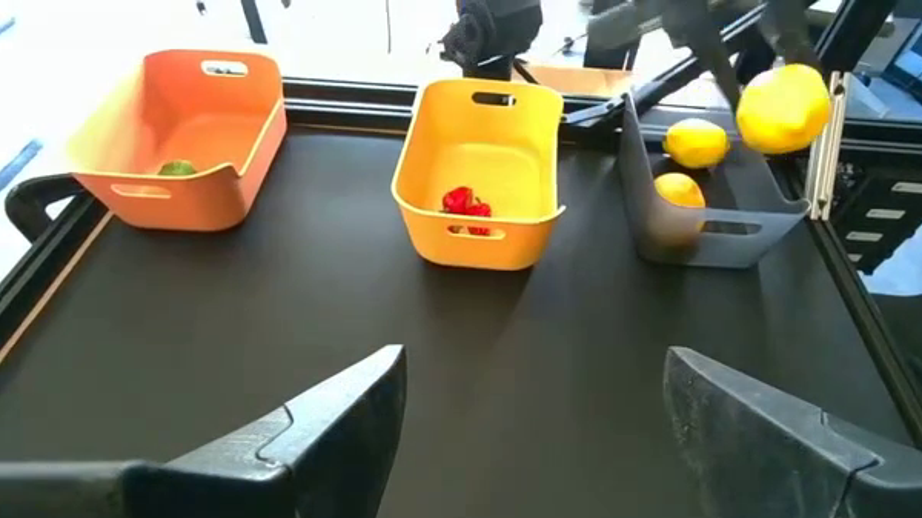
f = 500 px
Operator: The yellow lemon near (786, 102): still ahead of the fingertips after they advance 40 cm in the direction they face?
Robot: no
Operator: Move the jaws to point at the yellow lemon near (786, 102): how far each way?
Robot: 17.9 cm to the right and 5.6 cm up
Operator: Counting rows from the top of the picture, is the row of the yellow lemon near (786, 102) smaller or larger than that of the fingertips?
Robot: smaller
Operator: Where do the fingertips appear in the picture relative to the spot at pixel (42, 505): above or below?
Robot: above
